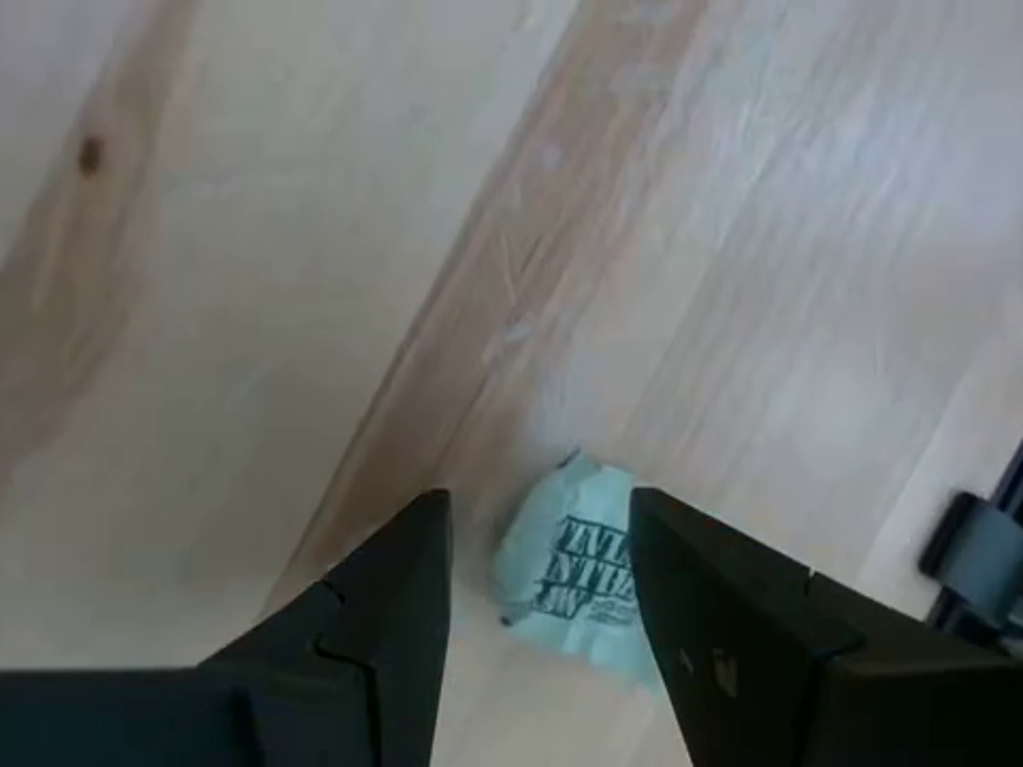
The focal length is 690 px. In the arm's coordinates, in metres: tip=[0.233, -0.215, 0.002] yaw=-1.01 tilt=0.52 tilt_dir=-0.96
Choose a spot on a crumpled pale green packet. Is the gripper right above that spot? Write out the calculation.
Crumpled pale green packet: pixel (576, 576)
Going straight down, the gripper lands at: (502, 487)
Gap right in the image ≈ 0.010 m
Gap up in the image ≈ -0.017 m
Image right, in the arm's axes = (cos(yaw), sin(yaw)) = (cos(-1.01), sin(-1.01)) = (0.532, -0.847)
Image up, in the arm's axes = (-sin(yaw), cos(yaw)) = (0.847, 0.532)
Move = gap right × image right + gap up × image up = 0.010 × (0.532, -0.847) + (-0.017) × (0.847, 0.532) = (-0.009, -0.018) m
New position = tip + move = (0.233, -0.215) + (-0.009, -0.018) = (0.224, -0.233) m
Distance to move = √((-0.009)² + (-0.018)²) = 0.02012 m
Lined up (within 0.02 m)? 0.02012 ≥ 0.02, so no
